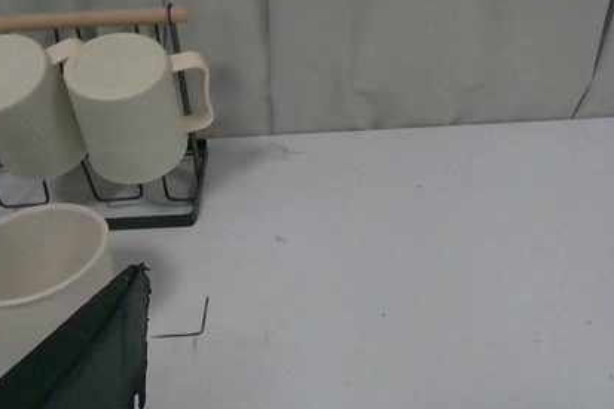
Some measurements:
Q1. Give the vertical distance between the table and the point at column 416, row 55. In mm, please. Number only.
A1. 100

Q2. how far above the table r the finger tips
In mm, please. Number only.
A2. 266

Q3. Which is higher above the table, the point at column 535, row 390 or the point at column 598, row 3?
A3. point at column 598, row 3

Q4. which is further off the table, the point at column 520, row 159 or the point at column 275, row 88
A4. point at column 275, row 88

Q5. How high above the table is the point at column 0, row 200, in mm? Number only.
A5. 17

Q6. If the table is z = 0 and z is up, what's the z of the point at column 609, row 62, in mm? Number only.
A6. 85

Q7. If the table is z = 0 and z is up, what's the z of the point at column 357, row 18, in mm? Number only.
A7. 145

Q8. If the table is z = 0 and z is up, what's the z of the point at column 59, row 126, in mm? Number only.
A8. 115

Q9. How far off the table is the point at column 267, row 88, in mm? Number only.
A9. 66

